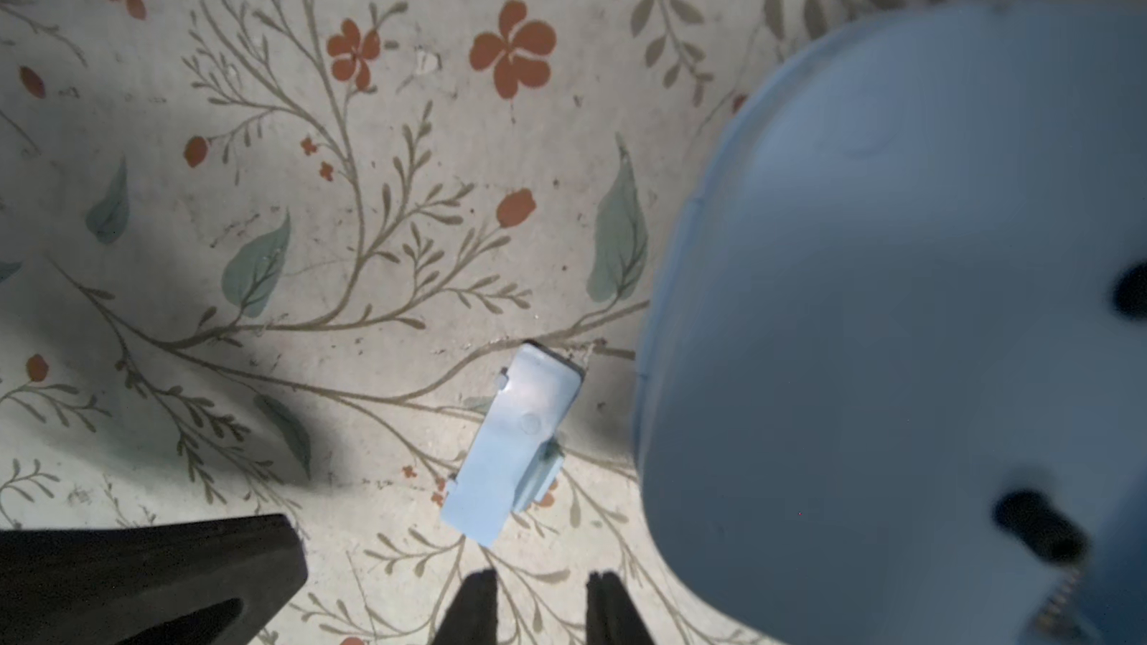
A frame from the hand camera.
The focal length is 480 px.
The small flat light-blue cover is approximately 23 mm in width.
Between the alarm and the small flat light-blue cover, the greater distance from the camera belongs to the small flat light-blue cover.
